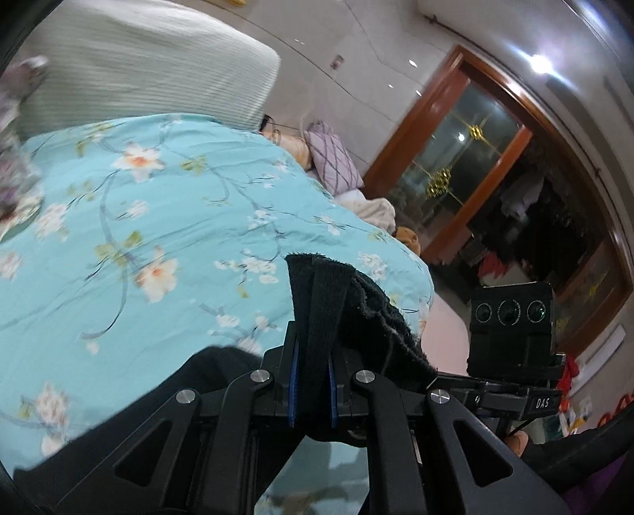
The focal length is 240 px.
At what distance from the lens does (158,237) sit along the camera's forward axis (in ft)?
0.873

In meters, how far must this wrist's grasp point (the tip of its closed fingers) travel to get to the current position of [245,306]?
0.166

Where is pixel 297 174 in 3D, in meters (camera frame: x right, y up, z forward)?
(-0.040, 0.260, 0.658)

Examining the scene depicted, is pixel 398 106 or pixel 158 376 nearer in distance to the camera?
pixel 158 376

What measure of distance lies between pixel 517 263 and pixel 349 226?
3333 mm

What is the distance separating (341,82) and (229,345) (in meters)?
1.557

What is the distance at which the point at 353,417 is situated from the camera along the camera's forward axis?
62mm

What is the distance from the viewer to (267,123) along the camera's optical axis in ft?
2.890

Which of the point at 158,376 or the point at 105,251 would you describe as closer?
the point at 158,376

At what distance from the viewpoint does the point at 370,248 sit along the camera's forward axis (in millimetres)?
526

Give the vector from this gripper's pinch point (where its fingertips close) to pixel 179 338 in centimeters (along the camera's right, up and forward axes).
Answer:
(-13.0, -3.7, 7.7)

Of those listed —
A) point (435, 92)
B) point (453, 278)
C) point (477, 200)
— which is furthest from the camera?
point (453, 278)

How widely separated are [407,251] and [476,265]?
3.041 meters

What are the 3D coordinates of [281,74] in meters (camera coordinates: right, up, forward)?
(-0.139, 0.869, 0.854)

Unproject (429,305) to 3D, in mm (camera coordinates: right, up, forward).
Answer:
(276, -93, 519)

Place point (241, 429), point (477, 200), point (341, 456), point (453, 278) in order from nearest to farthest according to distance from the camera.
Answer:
point (241, 429), point (341, 456), point (477, 200), point (453, 278)

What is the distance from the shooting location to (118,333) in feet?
0.569

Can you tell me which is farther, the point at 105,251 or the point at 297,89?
the point at 297,89

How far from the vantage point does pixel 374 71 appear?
1.229 metres

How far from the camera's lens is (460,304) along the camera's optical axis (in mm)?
2474

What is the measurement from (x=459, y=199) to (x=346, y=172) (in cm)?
103.9

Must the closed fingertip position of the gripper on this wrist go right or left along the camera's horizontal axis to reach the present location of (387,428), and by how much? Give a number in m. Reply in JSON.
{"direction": "right", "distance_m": 0.020}

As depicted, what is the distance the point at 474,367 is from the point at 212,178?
19.10 inches

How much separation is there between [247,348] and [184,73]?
0.578m

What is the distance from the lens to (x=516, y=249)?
95.36 inches

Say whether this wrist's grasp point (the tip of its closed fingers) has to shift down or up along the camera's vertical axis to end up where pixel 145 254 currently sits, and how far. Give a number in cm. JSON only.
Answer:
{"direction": "up", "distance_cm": 4.9}

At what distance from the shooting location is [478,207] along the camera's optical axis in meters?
1.562
